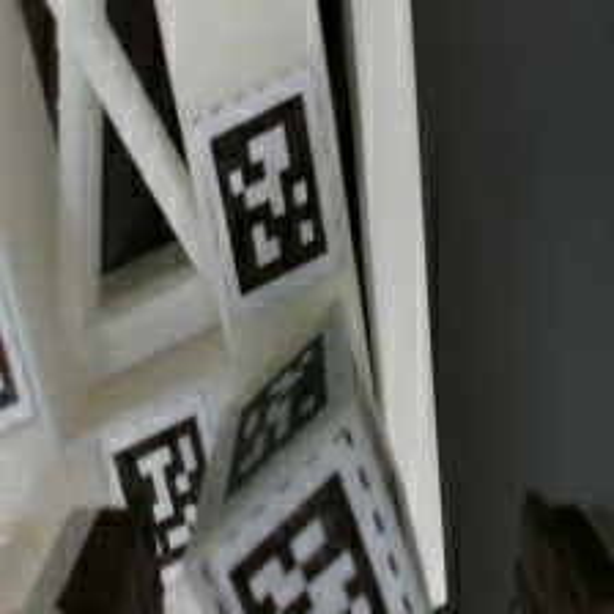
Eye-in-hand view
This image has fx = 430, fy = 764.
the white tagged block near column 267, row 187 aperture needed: 2.6 cm.
